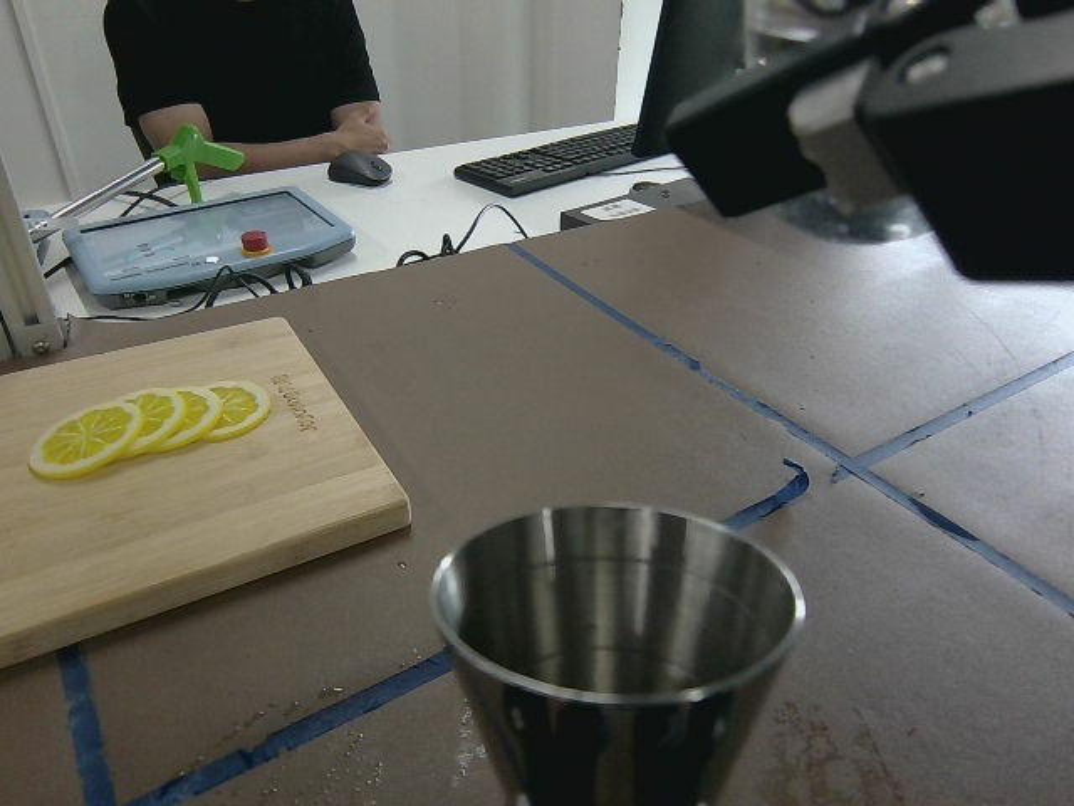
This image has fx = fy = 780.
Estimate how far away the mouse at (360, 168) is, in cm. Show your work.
Real size ≈ 9.7 cm
Endpoints: (328, 168), (390, 168)
Size in the image = 390 - 328 = 62 px
Depth = focal length × real size / size in the image = 780 × 9.7 / 62 = 122.0 cm
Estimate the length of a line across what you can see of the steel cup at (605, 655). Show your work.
Real size ≈ 4.6 cm
Endpoints: (453, 655), (784, 655)
Size in the image = 784 - 453 = 331 px
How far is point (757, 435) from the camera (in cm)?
47.6
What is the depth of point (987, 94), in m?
0.074
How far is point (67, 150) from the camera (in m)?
2.119
